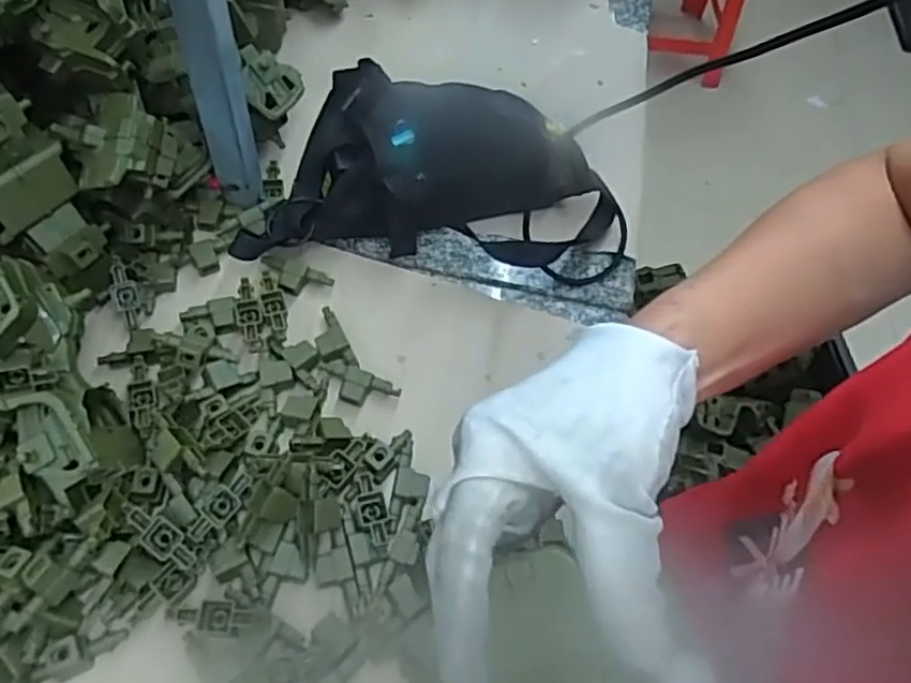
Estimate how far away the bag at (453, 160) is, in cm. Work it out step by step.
Opposite edges: (240, 232), (619, 262)
Real span ~ 34.3 cm
Apparent span = sqrt((619 - 240)**2 + (262 - 232)**2) = 380 px
Focal length ~ 740 px
Depth = focal length * real span / apparent span = 740 * 34.3 / 380 = 66.8 cm
